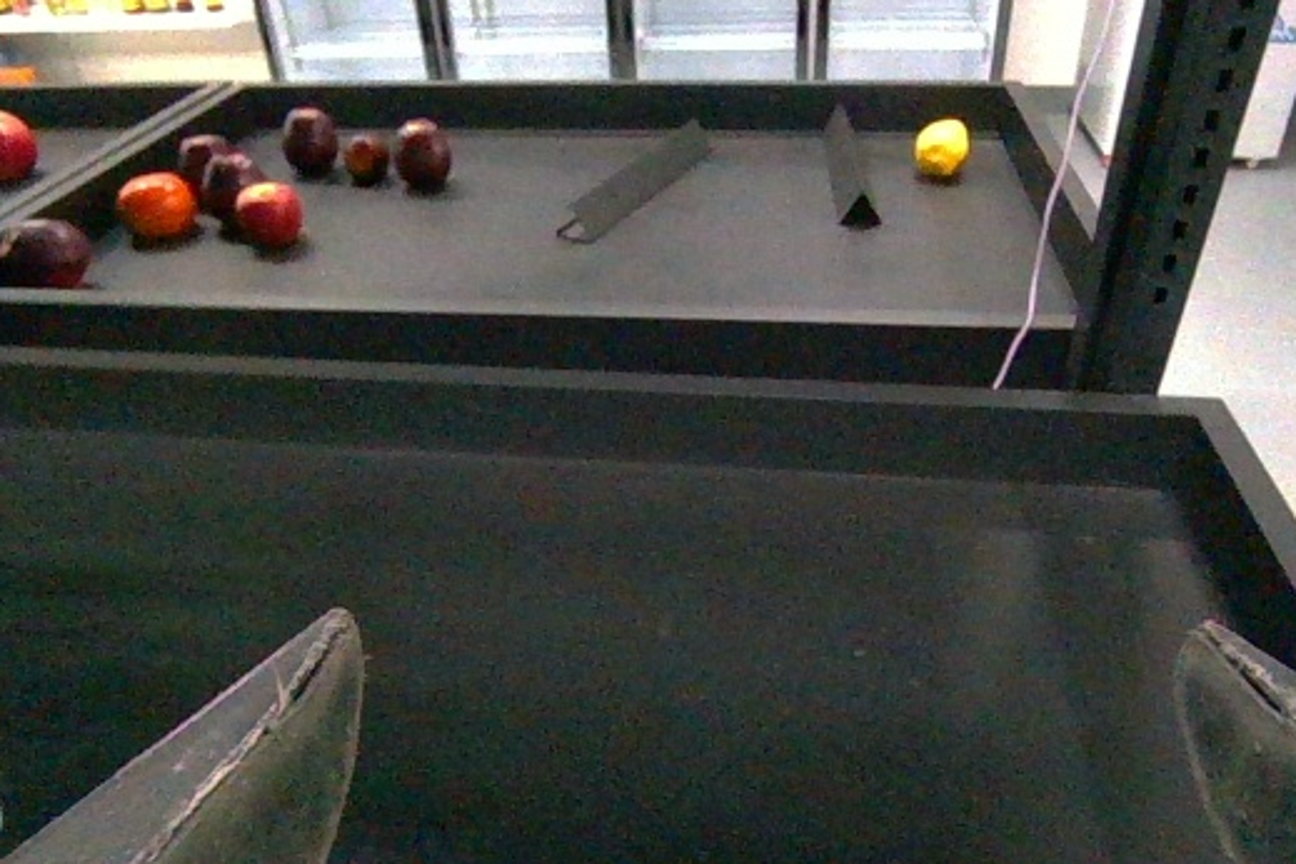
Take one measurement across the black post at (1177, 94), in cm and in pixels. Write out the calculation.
True size ≈ 7.4 cm
Edge pixels: (1131, 80), (1243, 116)
Apparent size = sqrt((1243 - 1131)^2 + (116 - 80)^2) = 118 px
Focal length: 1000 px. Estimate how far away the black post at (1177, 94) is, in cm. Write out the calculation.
Distance from the camera = focal length * true size / apparent size = 1000 * 7.4 / 118 = 62.7 cm
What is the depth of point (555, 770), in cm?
56.2
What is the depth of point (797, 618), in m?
0.664
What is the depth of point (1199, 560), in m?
0.700
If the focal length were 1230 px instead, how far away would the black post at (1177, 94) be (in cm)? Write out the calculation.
Distance from the camera = focal length * true size / apparent size = 1230 * 7.4 / 118 = 77.1 cm
